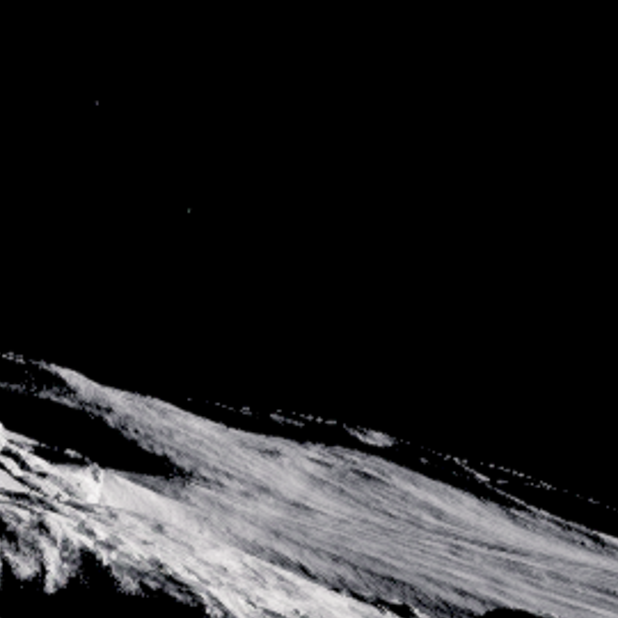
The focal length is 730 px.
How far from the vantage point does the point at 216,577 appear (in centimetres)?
1327

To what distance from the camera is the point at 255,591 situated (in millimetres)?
13614

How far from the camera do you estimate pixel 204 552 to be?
1517cm

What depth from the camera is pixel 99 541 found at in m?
7.86

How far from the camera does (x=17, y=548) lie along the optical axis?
6661 mm
